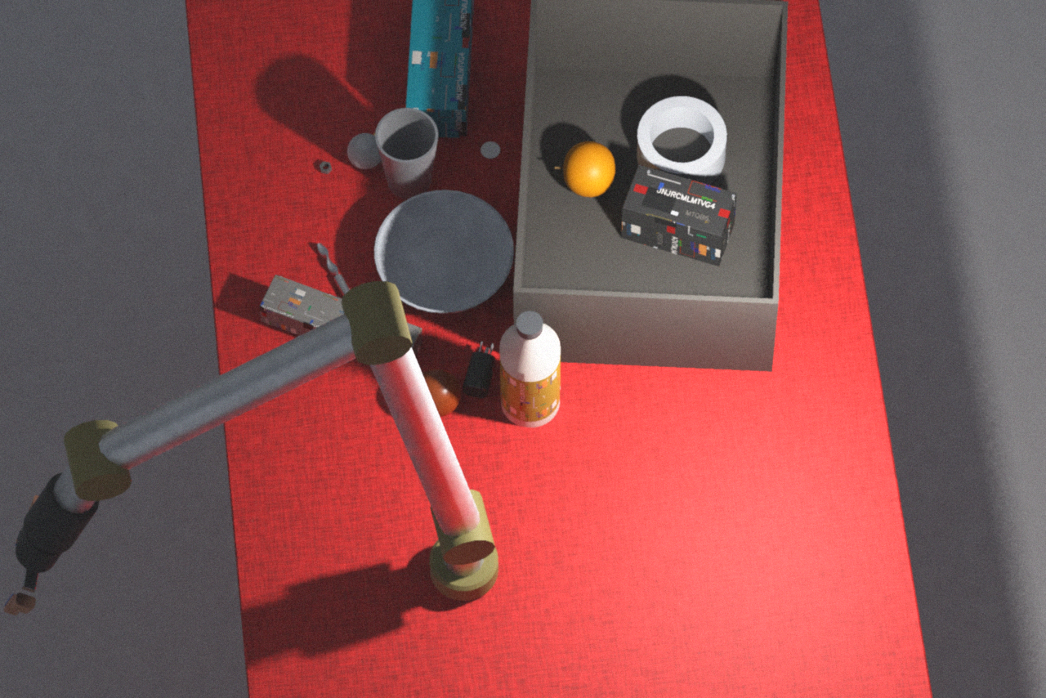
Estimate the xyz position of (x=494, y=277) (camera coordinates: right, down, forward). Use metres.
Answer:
(-0.033, -0.084, 5.495)

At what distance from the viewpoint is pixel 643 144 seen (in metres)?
5.537

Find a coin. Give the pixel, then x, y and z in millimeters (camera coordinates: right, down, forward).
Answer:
(490, 149), at (-38, -237, 5591)

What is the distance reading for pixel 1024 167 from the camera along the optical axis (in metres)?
6.547

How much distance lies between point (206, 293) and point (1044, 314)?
3.782 ft

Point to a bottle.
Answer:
[529, 371]

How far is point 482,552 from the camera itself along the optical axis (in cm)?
523.2

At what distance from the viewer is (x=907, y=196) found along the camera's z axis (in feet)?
21.414

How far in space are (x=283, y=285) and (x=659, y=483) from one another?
49.8cm

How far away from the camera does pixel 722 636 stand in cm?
530.3

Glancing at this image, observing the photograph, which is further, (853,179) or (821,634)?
(853,179)

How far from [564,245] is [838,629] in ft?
1.906

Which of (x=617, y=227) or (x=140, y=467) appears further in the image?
(x=140, y=467)

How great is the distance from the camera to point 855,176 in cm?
654.2

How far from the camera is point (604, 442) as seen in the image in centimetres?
541.5

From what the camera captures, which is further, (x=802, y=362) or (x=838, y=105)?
(x=838, y=105)

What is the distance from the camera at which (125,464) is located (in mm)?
4864

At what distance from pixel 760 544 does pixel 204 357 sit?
1.294 m

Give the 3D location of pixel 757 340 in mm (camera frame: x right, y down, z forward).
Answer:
(270, -10, 5387)
